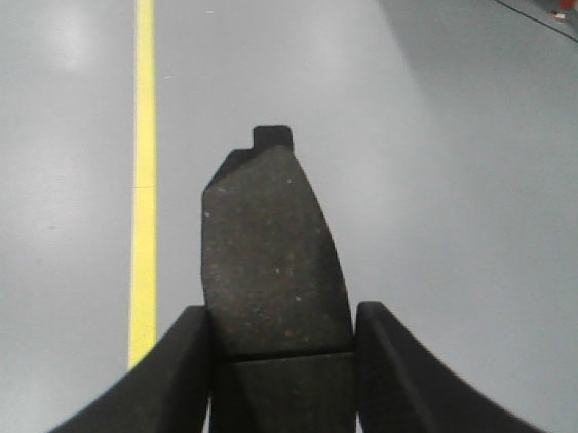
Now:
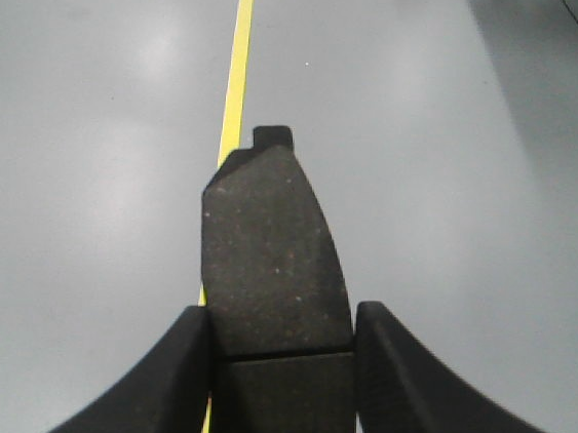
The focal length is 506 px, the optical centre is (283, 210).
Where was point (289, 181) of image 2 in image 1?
moved
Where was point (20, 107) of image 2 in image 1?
out of view
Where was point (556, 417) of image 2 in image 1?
[442, 266]
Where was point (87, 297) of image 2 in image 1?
[25, 223]
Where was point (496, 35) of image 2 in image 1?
out of view
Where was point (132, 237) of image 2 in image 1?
[61, 172]
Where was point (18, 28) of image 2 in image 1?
out of view
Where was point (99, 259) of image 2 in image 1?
[31, 192]
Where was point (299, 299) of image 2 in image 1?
moved
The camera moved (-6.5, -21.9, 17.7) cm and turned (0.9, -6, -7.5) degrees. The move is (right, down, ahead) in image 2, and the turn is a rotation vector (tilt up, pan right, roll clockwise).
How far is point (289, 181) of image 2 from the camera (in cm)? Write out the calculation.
Match in image 1: it moved, so can't triangulate
Depth by eye ≈ 13.4 cm
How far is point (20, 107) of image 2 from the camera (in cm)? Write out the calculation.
Match in image 1: out of view, so can't triangulate
Depth by eye ≈ 149.2 cm
